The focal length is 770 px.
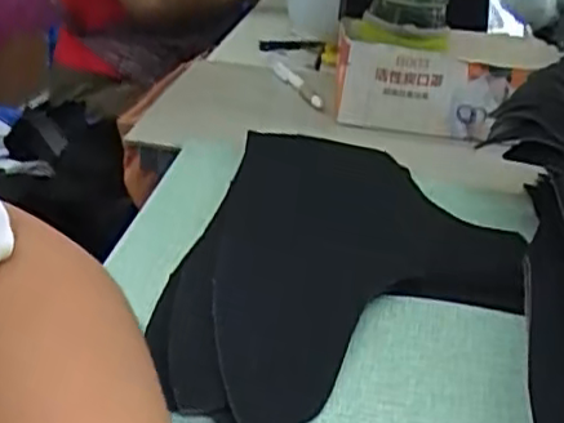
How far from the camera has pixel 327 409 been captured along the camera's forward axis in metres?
0.335

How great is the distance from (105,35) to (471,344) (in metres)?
0.801

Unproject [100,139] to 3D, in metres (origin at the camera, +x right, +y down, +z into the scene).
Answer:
(-0.243, -0.096, 1.039)

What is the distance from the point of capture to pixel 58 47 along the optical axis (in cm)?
116.2

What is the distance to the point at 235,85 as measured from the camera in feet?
2.671

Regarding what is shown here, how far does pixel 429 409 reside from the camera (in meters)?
0.342

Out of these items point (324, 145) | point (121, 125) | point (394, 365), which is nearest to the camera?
point (394, 365)

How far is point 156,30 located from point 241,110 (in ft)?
0.730

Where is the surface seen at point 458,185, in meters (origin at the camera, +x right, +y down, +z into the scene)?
(0.136, -0.020, 0.590)

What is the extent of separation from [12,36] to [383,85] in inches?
33.27

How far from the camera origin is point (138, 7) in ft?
3.131

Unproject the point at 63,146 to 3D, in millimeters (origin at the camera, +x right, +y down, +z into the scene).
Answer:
(-295, -88, 1050)

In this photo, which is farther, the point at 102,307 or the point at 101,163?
the point at 101,163

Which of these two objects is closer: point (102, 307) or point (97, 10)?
point (102, 307)

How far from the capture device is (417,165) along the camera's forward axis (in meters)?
0.625

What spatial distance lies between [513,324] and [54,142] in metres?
0.761

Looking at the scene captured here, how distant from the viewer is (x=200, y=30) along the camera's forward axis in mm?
869

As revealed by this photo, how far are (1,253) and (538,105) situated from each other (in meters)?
0.358

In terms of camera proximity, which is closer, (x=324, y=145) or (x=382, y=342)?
(x=382, y=342)

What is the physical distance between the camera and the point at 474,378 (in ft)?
1.193

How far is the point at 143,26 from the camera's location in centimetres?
97.1

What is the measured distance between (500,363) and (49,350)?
0.221m

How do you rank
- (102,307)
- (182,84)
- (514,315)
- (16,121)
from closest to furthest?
1. (102,307)
2. (514,315)
3. (182,84)
4. (16,121)
